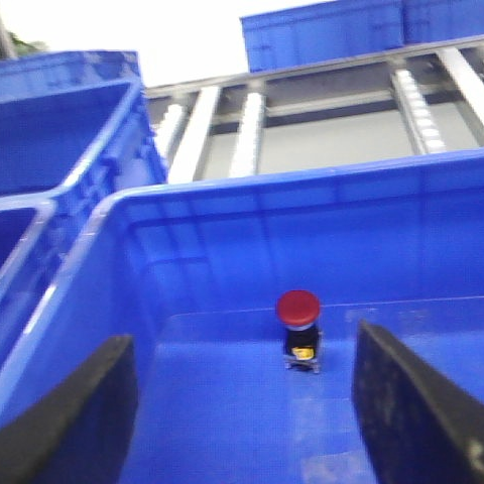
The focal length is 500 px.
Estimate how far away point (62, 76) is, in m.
1.49
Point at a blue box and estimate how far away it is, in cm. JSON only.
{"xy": [433, 247], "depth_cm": 45.5}
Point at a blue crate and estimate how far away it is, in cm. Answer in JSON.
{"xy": [328, 30], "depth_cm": 135.5}
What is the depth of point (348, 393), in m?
0.44
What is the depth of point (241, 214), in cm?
45.7
